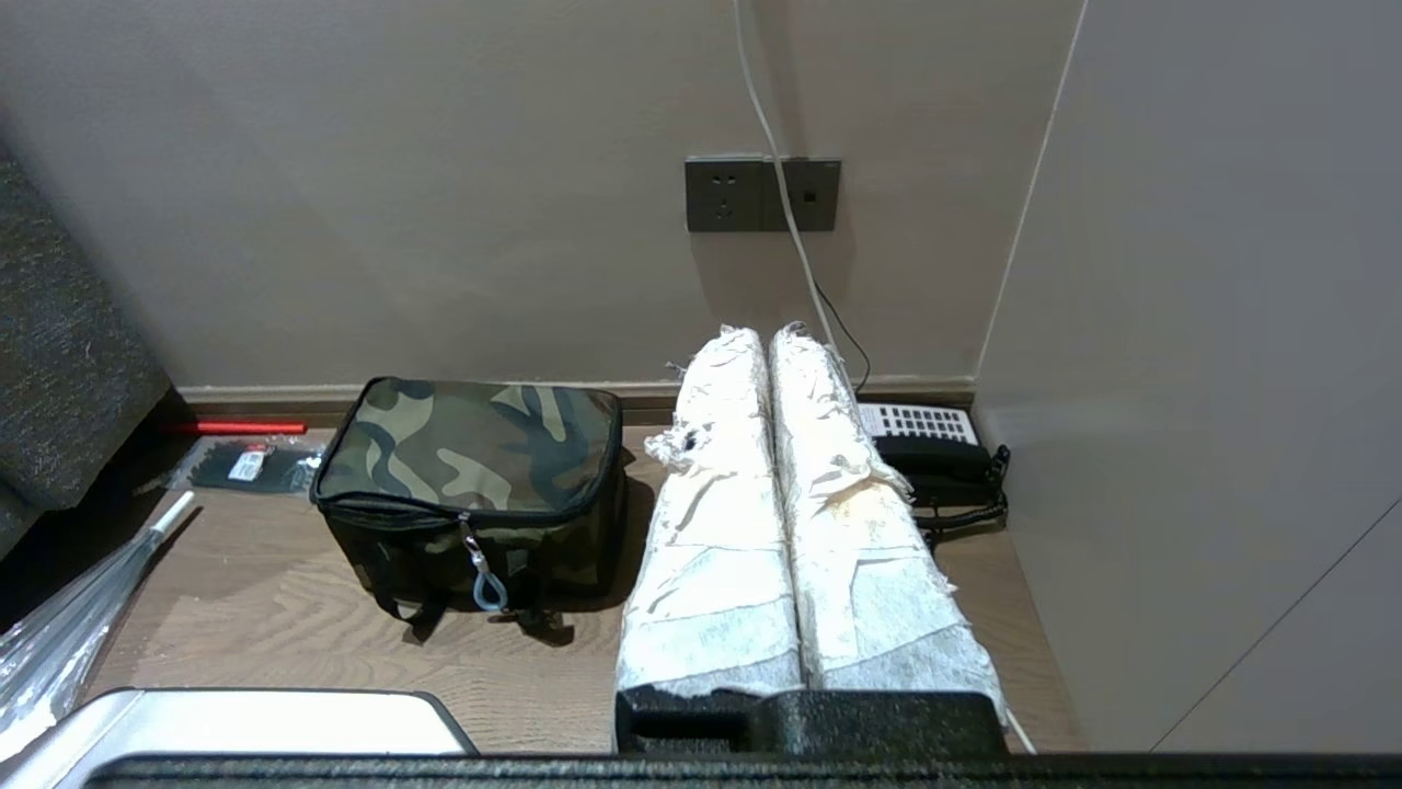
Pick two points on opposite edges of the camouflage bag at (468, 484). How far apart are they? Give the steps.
Physical span: about 26.4 cm
Edge pixels: (461, 606), (474, 383)
Span in pixels = sqrt((474 - 461)^2 + (606 - 383)^2) = 223 px
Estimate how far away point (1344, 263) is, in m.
0.399
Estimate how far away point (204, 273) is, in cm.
88.9
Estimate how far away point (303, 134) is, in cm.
76.4
